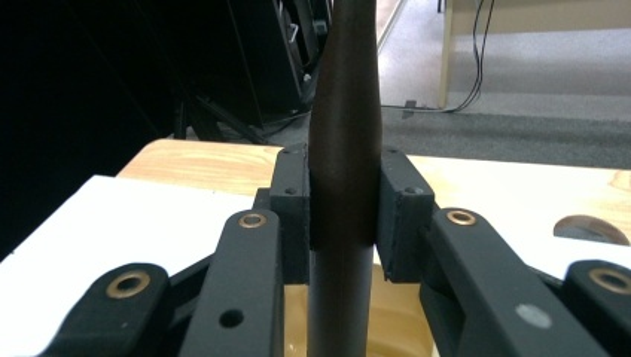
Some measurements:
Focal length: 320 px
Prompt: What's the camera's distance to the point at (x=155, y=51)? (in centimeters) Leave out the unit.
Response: 116.5

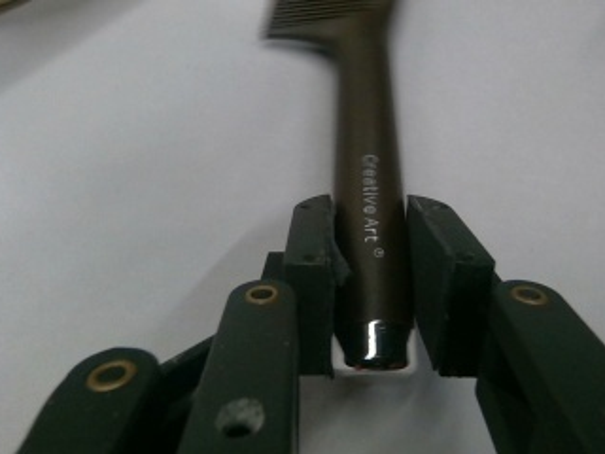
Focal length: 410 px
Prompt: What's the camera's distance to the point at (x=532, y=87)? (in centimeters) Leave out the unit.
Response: 14.1

